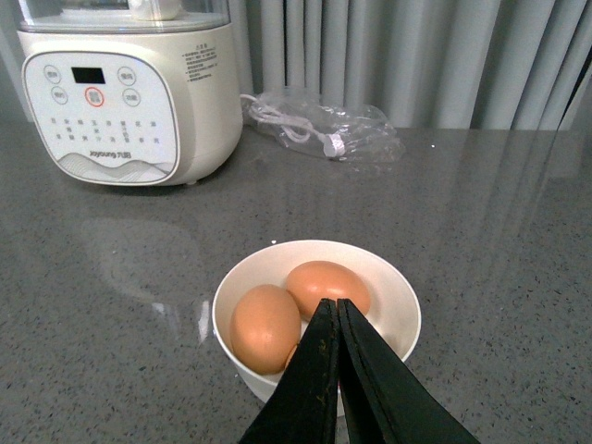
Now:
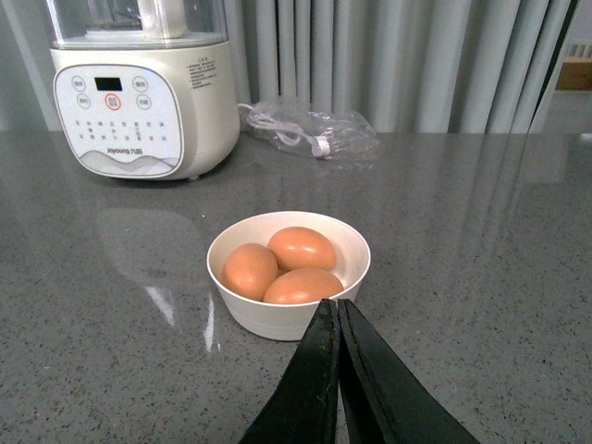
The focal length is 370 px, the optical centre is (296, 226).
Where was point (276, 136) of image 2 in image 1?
[283, 132]
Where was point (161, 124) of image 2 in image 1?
[153, 123]
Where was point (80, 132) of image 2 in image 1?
[56, 132]
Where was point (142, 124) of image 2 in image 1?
[131, 123]
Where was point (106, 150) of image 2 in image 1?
[89, 153]
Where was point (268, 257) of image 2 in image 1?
[288, 304]
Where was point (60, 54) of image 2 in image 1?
[29, 37]
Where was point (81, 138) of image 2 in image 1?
[59, 138]
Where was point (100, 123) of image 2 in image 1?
[80, 121]
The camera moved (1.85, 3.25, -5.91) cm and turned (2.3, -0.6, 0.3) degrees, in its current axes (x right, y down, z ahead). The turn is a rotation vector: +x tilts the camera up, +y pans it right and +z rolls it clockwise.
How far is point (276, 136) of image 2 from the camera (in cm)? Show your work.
Same point in image 1: (283, 132)
Lens distortion: small
Corrected for the turn = (283, 132) rotated by (-2.3, 0.6, -0.3) degrees = (287, 148)
Shift in y = 148 - 136 = 12 px
Pixels from centre = 148 - 226 = -78 px
Depth = (focal length * move down - pixels from centre * move ahead) / shift = (370 * 3.25 - (-78) * (-5.91)) / 12 = (1202.5 - 460.98) / 12 = 741.52 / 12 = 61.8 cm
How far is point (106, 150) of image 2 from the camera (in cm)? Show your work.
Same point in image 1: (89, 153)
Lens distortion: small
Corrected for the turn = (89, 153) rotated by (-2.3, 0.6, -0.3) degrees = (95, 170)
Shift in y = 170 - 150 = 20 px
Pixels from centre = 170 - 226 = -56 px
Depth = (focal length * move down - pixels from centre * move ahead) / shift = (370 * 3.25 - (-56) * (-5.91)) / 20 = (1202.5 - 330.96) / 20 = 871.54 / 20 = 43.6 cm
